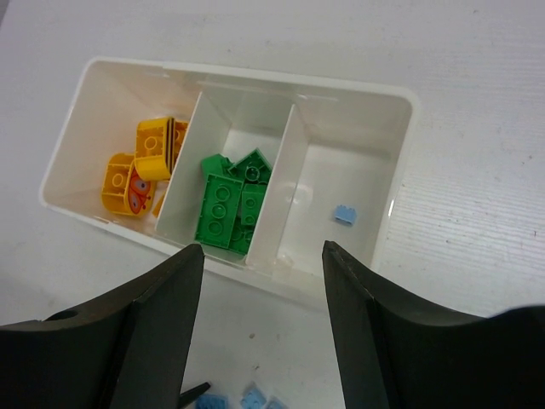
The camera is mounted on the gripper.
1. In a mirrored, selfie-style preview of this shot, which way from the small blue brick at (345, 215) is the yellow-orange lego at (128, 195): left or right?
Right.
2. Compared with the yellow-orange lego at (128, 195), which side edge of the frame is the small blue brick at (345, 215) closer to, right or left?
Right.
